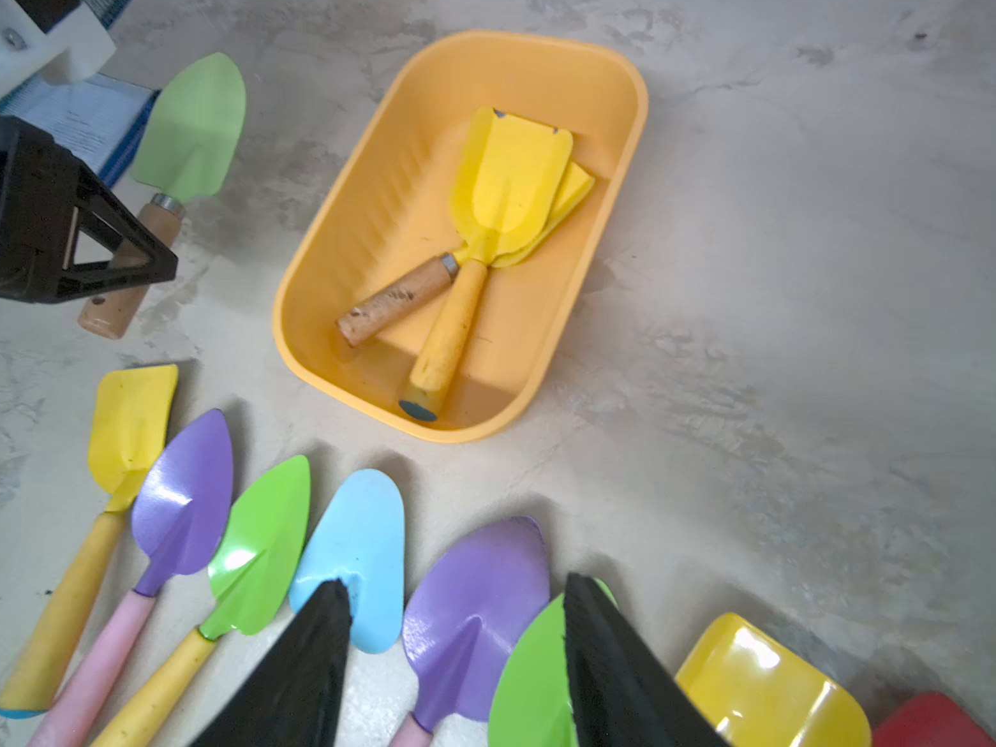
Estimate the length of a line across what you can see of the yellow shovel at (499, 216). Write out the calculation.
Physical size ≈ 16.9 cm
Endpoints: (457, 367), (526, 120)
Size in the image = √((526 - 457)² + (367 - 120)²) = 256 px
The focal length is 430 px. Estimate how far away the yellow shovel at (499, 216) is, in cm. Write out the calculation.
Depth = focal length × physical size / size in the image = 430 × 16.9 / 256 = 28.4 cm
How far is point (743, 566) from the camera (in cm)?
22.5
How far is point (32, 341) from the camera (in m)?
0.394
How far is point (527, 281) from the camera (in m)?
0.298
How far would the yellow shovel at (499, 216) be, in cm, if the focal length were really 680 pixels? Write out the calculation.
Depth = focal length × physical size / size in the image = 680 × 16.9 / 256 = 44.9 cm
